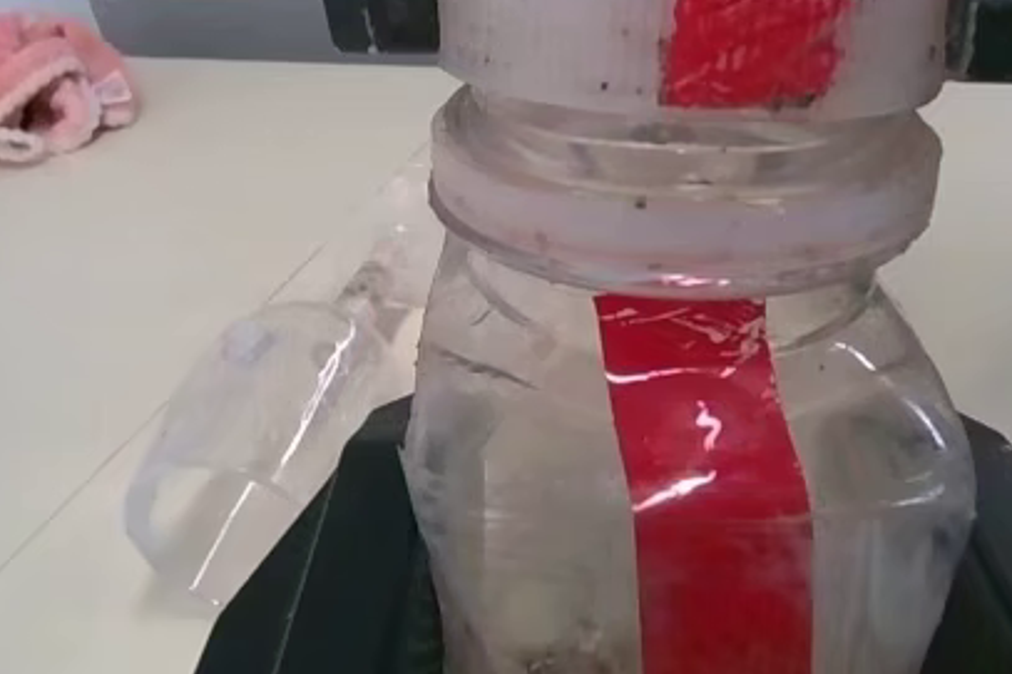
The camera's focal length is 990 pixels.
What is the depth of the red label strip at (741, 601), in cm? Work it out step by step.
True size ≈ 1.1 cm
Endpoints: (643, 610), (812, 596)
Apparent size = √((812 - 643)² + (610 - 596)²) = 170 px
Distance from the camera = focal length × true size / apparent size = 990 × 1.1 / 170 = 6.4 cm
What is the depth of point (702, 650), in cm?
6.3
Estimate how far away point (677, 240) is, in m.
0.061
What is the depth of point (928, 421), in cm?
6.6
